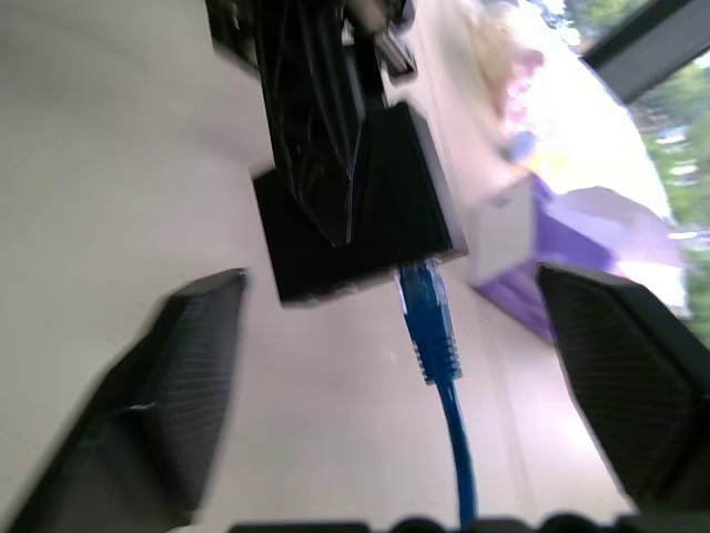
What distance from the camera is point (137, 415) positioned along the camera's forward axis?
0.197 feet

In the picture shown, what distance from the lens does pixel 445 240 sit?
4.77 inches

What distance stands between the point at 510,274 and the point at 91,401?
0.995 ft

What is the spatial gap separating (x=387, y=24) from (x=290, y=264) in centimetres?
8.5

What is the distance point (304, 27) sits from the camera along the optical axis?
115 millimetres

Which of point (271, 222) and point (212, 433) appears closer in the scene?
point (212, 433)

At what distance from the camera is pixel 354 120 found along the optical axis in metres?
0.117

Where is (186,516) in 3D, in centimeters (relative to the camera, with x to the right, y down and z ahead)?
(-2.7, 4.1, 7.1)

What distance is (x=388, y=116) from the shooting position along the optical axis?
126 millimetres

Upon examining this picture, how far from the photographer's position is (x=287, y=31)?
0.384 ft

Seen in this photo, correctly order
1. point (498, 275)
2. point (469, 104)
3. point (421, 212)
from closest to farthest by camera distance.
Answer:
point (421, 212), point (498, 275), point (469, 104)

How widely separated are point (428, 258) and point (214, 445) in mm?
74

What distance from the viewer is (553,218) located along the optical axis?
306 mm

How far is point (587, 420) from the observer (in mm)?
81

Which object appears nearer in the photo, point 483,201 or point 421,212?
point 421,212

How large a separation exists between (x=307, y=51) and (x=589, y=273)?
0.088 metres

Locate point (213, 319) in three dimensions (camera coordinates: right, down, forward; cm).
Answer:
(-2.5, 1.0, 8.2)
